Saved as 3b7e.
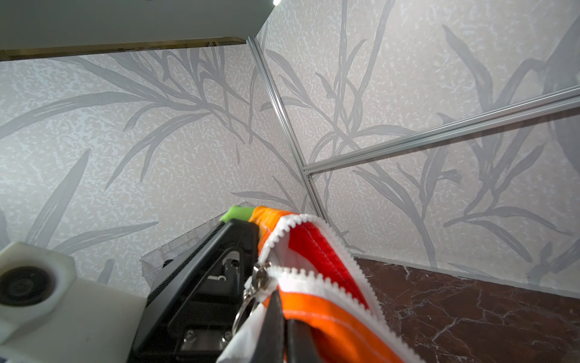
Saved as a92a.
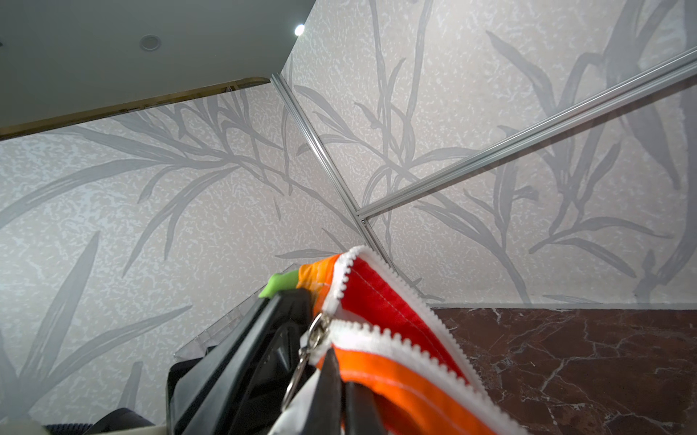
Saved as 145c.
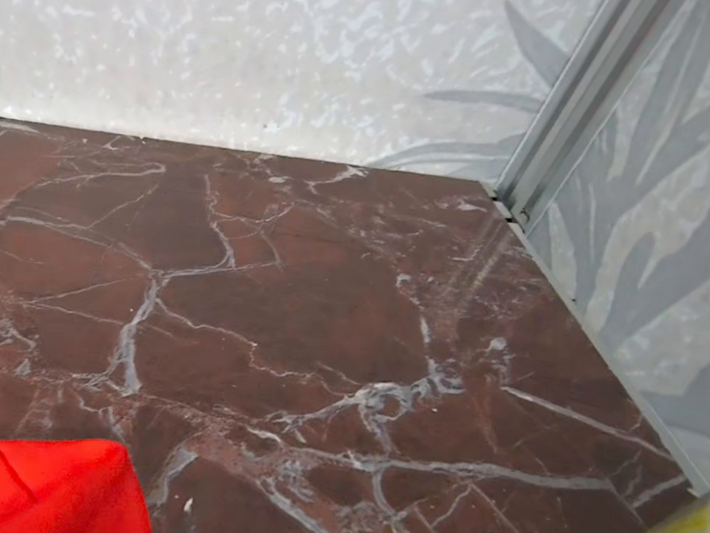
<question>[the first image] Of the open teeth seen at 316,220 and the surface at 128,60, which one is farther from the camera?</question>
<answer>The surface at 128,60</answer>
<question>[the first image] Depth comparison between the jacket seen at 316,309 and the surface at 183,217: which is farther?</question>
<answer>The surface at 183,217</answer>
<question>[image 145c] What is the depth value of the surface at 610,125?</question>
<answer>49.0 cm</answer>
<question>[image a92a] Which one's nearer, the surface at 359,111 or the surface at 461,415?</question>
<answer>The surface at 461,415</answer>
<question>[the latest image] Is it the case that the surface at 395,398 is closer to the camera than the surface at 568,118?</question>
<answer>Yes</answer>
